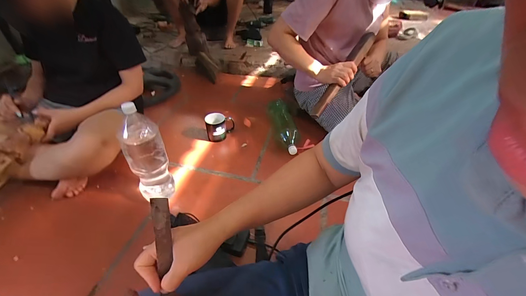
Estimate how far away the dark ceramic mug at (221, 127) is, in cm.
98.6
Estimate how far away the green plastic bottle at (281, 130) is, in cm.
97.1
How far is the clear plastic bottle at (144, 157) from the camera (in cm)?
68.0
